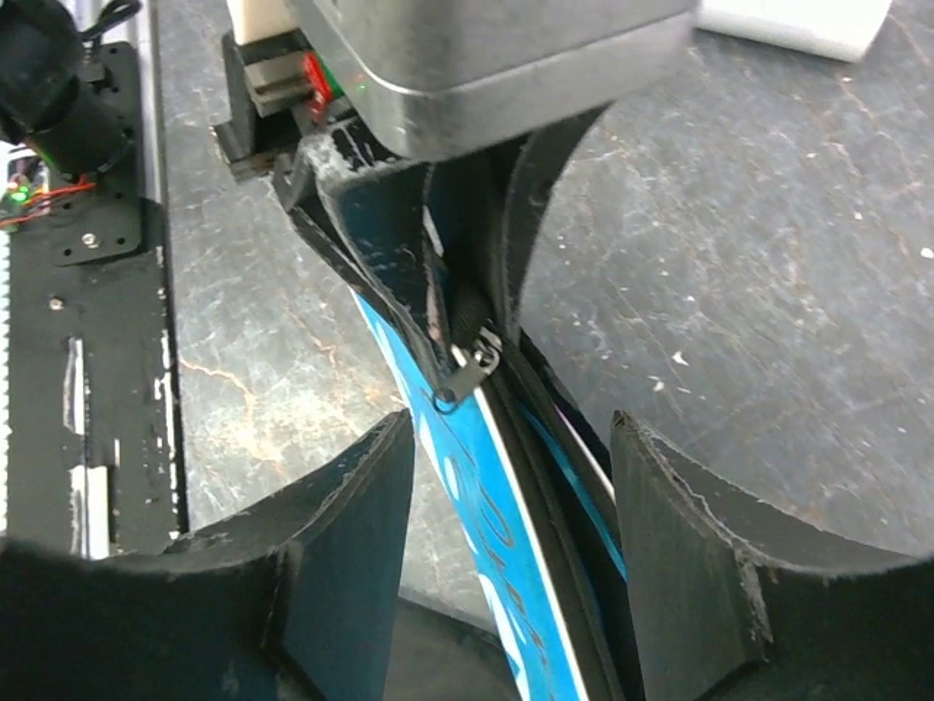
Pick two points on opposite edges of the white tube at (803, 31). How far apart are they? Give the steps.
Physical span ≈ 12.1 cm
Edges: (712, 31), (877, 31)
Span in the image = 877 − 712 = 165 px
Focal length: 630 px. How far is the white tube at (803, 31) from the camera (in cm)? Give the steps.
Distance from the camera = focal length × physical span ÷ span in the image = 630 × 12.1 ÷ 165 = 46.2 cm
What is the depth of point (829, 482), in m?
0.415
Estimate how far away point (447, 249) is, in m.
0.191
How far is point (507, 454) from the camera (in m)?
0.186
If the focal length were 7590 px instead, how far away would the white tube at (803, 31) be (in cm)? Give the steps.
Distance from the camera = focal length × physical span ÷ span in the image = 7590 × 12.1 ÷ 165 = 556.6 cm
